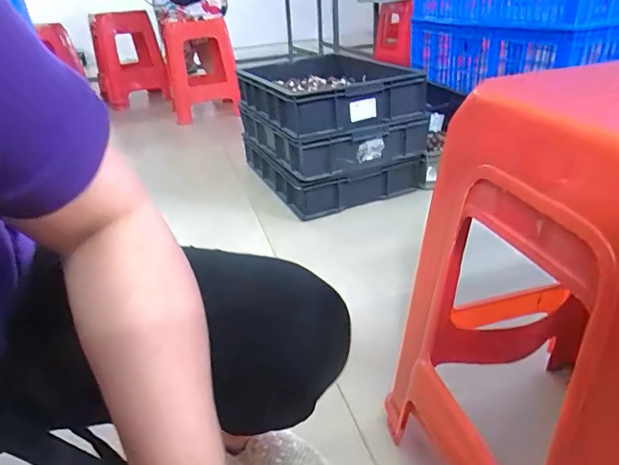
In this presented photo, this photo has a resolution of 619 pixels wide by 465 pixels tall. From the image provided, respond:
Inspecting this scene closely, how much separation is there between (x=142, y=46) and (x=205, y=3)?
22.75 inches

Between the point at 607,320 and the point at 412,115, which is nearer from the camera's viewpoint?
the point at 607,320

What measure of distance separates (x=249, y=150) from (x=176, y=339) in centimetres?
128.9

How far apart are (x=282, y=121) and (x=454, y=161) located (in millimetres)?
760

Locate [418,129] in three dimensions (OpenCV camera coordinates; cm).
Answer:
(30.3, -28.5, 119.9)

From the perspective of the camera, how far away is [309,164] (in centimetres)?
113.9

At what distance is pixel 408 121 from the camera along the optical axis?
117.6cm

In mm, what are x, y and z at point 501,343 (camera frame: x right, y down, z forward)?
(260, 150, 586)

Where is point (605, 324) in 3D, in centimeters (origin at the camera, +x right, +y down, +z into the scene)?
(18.2, 5.7, 26.7)

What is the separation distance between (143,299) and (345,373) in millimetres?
548

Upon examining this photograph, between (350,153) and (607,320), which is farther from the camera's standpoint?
(350,153)

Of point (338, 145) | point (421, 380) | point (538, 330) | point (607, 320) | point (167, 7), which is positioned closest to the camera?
point (607, 320)

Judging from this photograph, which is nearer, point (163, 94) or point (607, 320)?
point (607, 320)

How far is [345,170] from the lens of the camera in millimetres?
1169

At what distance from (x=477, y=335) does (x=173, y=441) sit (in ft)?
1.532

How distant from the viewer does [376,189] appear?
1243 millimetres

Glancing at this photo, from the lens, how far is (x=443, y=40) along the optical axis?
1606 millimetres

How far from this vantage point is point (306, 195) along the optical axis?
1.180 metres

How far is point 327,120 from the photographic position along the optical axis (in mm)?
1074

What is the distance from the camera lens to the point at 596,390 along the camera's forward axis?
27.9 cm

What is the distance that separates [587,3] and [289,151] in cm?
97.2

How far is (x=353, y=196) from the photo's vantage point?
1216mm

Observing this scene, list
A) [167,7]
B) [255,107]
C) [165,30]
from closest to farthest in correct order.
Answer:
[255,107] < [167,7] < [165,30]
